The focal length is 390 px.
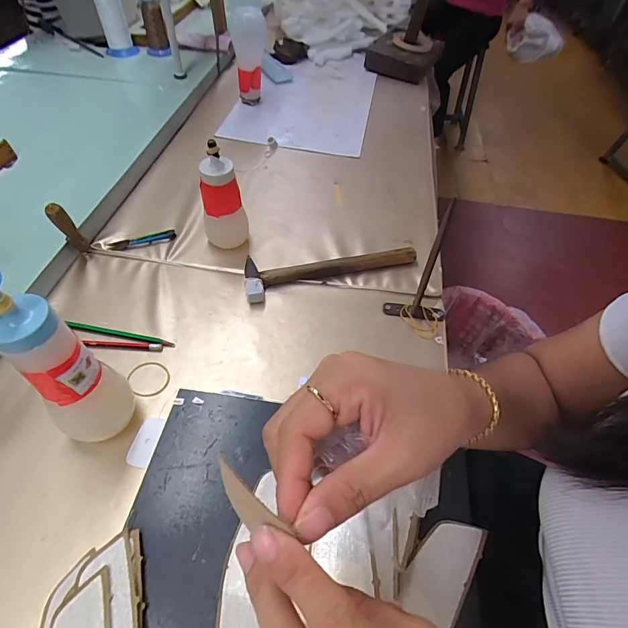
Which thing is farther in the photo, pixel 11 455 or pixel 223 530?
pixel 11 455

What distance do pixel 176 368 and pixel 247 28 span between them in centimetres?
71.4

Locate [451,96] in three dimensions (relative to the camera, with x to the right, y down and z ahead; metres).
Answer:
(0.712, -1.122, 2.002)

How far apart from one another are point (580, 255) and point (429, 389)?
1.872m

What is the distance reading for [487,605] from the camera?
1.083 ft

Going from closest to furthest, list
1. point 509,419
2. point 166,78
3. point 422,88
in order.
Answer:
point 509,419
point 166,78
point 422,88

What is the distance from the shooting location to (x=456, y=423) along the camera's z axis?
7.47 inches

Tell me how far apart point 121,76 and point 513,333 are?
116.6 cm

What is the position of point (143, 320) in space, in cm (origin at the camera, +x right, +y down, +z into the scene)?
(-21.7, 0.8, 49.5)

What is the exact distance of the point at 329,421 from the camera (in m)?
0.173

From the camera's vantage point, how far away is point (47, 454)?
1.281ft

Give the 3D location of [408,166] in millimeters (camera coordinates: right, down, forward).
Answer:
(188, -293, 768)

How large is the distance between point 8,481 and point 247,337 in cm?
27.5

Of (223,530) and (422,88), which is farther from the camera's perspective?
(422,88)

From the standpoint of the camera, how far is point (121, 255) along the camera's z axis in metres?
0.570

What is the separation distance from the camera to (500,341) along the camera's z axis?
1.050 meters

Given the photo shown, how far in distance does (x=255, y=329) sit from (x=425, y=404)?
0.340 metres

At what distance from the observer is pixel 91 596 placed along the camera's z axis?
29.4 cm

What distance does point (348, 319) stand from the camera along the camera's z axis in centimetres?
51.7

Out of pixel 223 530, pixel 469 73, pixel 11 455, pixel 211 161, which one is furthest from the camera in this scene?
pixel 469 73

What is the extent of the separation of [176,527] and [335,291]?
1.111ft

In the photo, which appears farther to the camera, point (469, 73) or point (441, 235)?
point (469, 73)

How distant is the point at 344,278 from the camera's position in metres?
0.560
